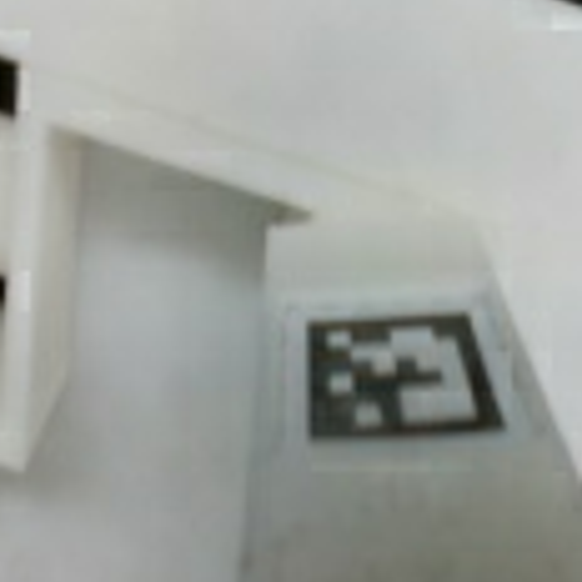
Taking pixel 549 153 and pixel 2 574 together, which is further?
pixel 2 574

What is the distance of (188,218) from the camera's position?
147 mm

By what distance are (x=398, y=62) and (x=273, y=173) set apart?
0.021m

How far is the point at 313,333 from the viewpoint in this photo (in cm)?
8.7

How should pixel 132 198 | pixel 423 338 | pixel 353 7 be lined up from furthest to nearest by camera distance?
pixel 132 198 → pixel 353 7 → pixel 423 338

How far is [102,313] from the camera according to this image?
0.151 metres

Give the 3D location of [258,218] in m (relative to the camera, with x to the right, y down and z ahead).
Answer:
(-0.006, -0.008, 0.147)

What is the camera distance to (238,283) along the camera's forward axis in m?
0.149

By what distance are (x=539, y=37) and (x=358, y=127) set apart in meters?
0.028

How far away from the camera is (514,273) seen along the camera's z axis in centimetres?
12.1

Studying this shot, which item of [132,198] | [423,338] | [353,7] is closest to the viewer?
[423,338]

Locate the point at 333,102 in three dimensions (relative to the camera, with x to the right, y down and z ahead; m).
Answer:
(0.006, -0.016, 0.118)

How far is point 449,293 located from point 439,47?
0.109 ft

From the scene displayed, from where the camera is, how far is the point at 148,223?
0.148 m

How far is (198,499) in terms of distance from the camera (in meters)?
0.156

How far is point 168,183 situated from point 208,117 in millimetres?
30

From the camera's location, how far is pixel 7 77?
5.71 inches

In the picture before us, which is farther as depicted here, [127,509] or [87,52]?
[127,509]

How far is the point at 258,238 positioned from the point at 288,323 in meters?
0.061

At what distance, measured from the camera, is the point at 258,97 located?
0.118m

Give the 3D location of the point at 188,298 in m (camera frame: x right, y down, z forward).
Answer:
(-0.019, 0.001, 0.150)

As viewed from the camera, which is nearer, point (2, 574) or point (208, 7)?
point (208, 7)
